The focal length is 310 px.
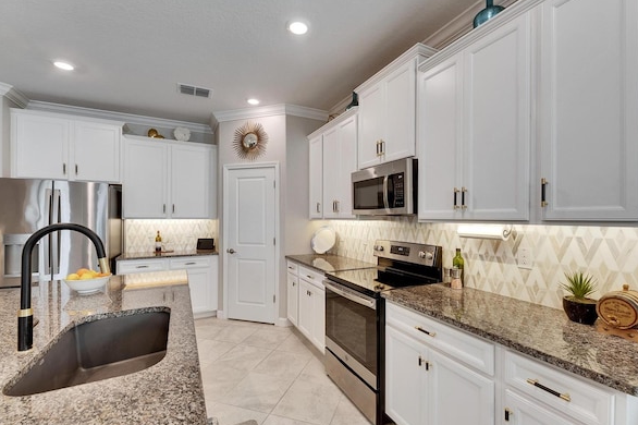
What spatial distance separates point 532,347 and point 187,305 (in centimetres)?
151

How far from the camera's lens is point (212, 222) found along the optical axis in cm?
469

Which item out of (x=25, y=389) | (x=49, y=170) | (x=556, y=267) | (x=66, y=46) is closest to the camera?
(x=25, y=389)

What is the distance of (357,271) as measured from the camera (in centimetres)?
267

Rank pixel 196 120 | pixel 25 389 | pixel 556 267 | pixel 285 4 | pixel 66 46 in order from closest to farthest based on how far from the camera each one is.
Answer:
pixel 25 389
pixel 556 267
pixel 285 4
pixel 66 46
pixel 196 120

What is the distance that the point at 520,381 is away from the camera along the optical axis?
1.21 meters

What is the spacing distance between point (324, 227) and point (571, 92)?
3047mm

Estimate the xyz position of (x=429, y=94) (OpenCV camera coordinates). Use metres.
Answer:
(0.73, -0.77, 1.97)

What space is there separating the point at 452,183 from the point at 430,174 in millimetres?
191

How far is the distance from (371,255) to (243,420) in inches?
69.8

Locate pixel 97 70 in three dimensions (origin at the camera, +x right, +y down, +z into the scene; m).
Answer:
(-2.09, -1.34, 2.95)

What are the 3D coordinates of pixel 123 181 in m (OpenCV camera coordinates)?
(-2.48, -0.40, 3.98)

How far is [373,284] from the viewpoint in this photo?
2166 mm

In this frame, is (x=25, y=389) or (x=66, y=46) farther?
(x=66, y=46)

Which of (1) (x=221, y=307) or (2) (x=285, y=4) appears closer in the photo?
(2) (x=285, y=4)

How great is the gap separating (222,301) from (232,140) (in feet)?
7.12

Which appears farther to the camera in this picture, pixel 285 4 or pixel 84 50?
pixel 84 50

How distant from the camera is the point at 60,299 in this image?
1.63 meters

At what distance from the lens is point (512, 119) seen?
4.87 ft

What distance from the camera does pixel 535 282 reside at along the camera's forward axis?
1.67 m

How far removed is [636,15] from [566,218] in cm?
78

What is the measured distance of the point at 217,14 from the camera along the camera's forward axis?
6.97 ft

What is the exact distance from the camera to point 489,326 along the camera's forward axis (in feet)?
4.48
